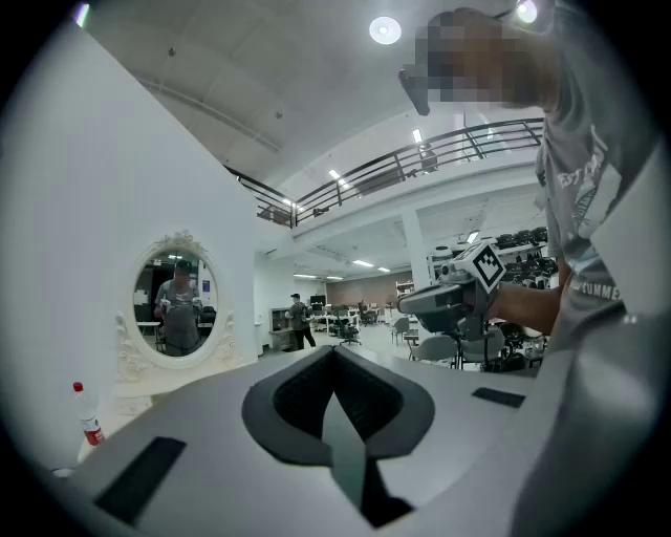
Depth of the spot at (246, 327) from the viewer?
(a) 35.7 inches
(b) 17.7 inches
(a)
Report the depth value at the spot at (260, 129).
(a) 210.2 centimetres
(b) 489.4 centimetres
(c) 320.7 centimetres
(c)
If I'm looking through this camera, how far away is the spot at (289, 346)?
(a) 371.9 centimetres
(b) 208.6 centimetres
(a)
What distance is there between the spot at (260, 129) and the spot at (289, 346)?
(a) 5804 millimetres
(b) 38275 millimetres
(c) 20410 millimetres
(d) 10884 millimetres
(a)
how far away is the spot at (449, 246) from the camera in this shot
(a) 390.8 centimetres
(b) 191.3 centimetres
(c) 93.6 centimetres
(b)
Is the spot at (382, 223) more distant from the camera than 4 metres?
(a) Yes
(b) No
(b)
